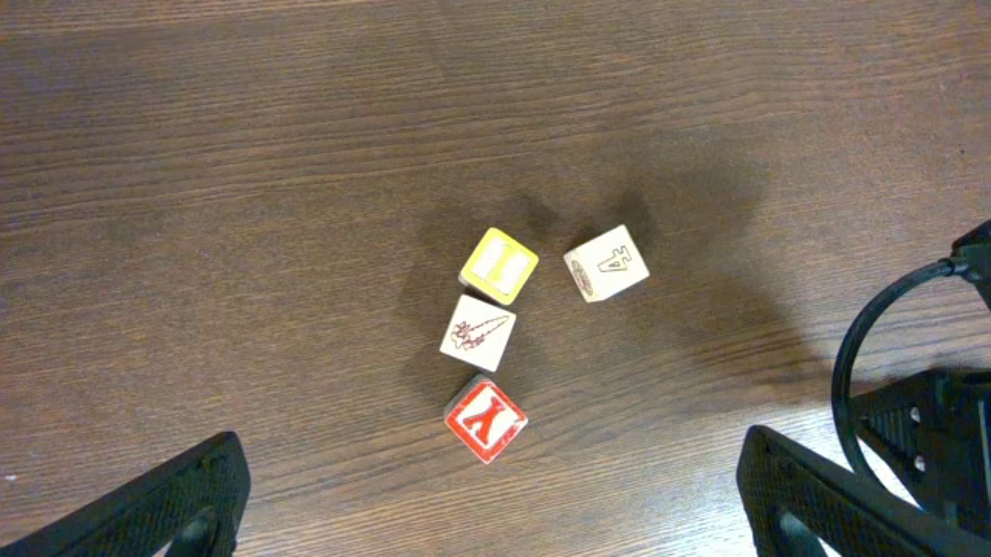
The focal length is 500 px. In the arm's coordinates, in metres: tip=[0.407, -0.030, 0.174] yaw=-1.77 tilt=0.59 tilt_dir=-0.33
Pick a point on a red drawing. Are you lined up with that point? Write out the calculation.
Red drawing: pixel (466, 341)
Spot straight below the gripper: (466, 385)
Gap right in the image ≈ 0.000 m
Gap up in the image ≈ 0.022 m
Image right, in the arm's axes = (cos(yaw), sin(yaw)) = (cos(-1.77), sin(-1.77)) = (-0.198, -0.980)
Image up, in the arm's axes = (-sin(yaw), cos(yaw)) = (0.980, -0.198)
Move = gap right * image right + gap up * image up = 0.000 * (-0.198, -0.980) + 0.022 * (0.980, -0.198) = (0.022, -0.004) m
Goal = tip + move = (0.407, -0.030) + (0.022, -0.004) = (0.429, -0.034) m
Length of the move = sqrt(0.022^2 + (-0.004)^2) = 0.022 m
Lined up (within 0.02 m)? 0.022 >= 0.02, so no
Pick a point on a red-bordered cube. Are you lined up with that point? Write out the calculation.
Red-bordered cube: pixel (486, 420)
Spot straight below the gripper: (466, 385)
Gap right in the image ≈ 0.010 m
Gap up in the image ≈ -0.016 m
Image right, in the arm's axes = (cos(yaw), sin(yaw)) = (cos(-1.77), sin(-1.77)) = (-0.198, -0.980)
Image up, in the arm's axes = (-sin(yaw), cos(yaw)) = (0.980, -0.198)
Move = gap right * image right + gap up * image up = 0.010 * (-0.198, -0.980) + (-0.016) * (0.980, -0.198) = (-0.018, -0.007) m
Goal = tip + move = (0.407, -0.030) + (-0.018, -0.007) = (0.389, -0.037) m
Length of the move = sqrt((-0.018)^2 + (-0.007)^2) = 0.019 m
Lined up (within 0.02 m)? 0.019 < 0.02, so yes
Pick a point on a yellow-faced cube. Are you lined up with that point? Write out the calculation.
Yellow-faced cube: pixel (500, 263)
Spot straight below the gripper: (466, 385)
Gap right in the image ≈ 0.016 m
Gap up in the image ≈ 0.061 m
Image right, in the arm's axes = (cos(yaw), sin(yaw)) = (cos(-1.77), sin(-1.77)) = (-0.198, -0.980)
Image up, in the arm's axes = (-sin(yaw), cos(yaw)) = (0.980, -0.198)
Move = gap right * image right + gap up * image up = 0.016 * (-0.198, -0.980) + 0.061 * (0.980, -0.198) = (0.057, -0.028) m
Goal = tip + move = (0.407, -0.030) + (0.057, -0.028) = (0.464, -0.058) m
Length of the move = sqrt(0.057^2 + (-0.028)^2) = 0.064 m
Lined up (within 0.02 m)? 0.064 >= 0.02, so no
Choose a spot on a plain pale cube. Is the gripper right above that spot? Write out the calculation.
Plain pale cube: pixel (607, 265)
Spot straight below the gripper: (466, 385)
Gap right in the image ≈ 0.071 m
Gap up in the image ≈ 0.062 m
Image right, in the arm's axes = (cos(yaw), sin(yaw)) = (cos(-1.77), sin(-1.77)) = (-0.198, -0.980)
Image up, in the arm's axes = (-sin(yaw), cos(yaw)) = (0.980, -0.198)
Move = gap right * image right + gap up * image up = 0.071 * (-0.198, -0.980) + 0.062 * (0.980, -0.198) = (0.047, -0.082) m
Goal = tip + move = (0.407, -0.030) + (0.047, -0.082) = (0.454, -0.112) m
Length of the move = sqrt(0.047^2 + (-0.082)^2) = 0.095 m
Lined up (within 0.02 m)? 0.095 >= 0.02, so no
